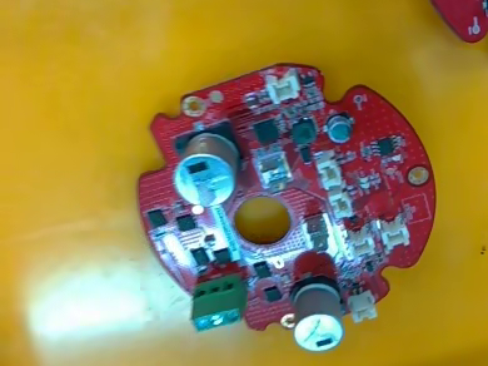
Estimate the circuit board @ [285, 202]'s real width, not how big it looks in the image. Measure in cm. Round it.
9
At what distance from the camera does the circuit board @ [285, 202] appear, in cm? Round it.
15
